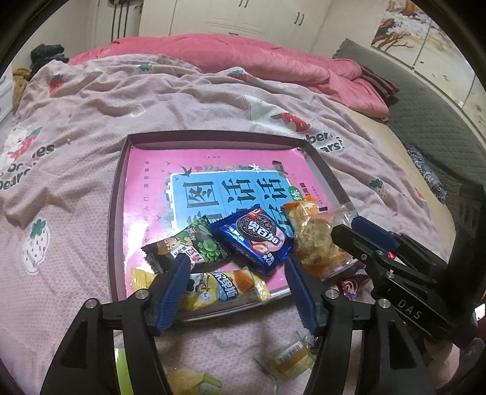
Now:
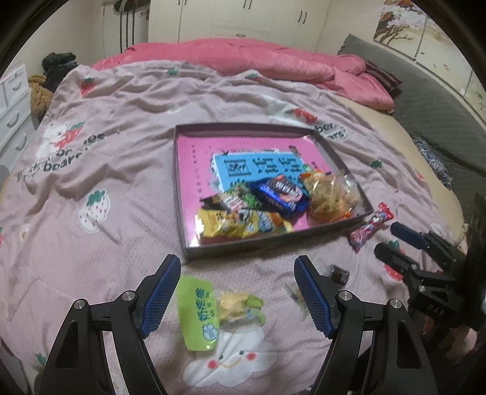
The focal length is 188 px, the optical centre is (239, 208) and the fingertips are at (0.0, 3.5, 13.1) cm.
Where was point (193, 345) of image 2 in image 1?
out of view
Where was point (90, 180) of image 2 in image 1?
[31, 207]
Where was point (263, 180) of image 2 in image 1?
[232, 216]
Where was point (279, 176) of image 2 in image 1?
[254, 211]
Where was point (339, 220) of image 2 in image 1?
[332, 273]
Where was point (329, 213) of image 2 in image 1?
[319, 266]
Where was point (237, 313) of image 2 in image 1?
[189, 393]
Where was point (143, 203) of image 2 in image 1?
[80, 243]
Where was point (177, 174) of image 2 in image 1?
[113, 207]
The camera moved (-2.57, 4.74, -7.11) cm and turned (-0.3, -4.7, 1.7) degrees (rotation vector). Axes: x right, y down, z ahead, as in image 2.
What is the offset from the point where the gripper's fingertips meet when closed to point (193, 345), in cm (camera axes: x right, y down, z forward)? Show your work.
Same point in image 1: out of view, so can't triangulate
Depth ~ 12.5 cm
Right of the camera ~ -3.9 cm
Down from the camera ~ 11.6 cm
From the fingertips = (right, down, depth) - fingertips = (-3.9, 11.6, 12.5) - (0.0, 3.5, 13.1) = (-3.9, 8.1, -0.6) cm
Would the fingertips close on that exact spot? no
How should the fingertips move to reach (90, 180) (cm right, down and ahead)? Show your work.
Same point in image 1: (31, 207)
Lens distortion: too large to triangulate
Depth ~ 21.6 cm
Right of the camera ~ -22.6 cm
Down from the camera ~ -4.1 cm
From the fingertips = (right, down, depth) - fingertips = (-22.6, -4.1, 21.6) - (0.0, 3.5, 13.1) = (-22.6, -7.6, 8.5) cm
Would the fingertips close on that exact spot? no
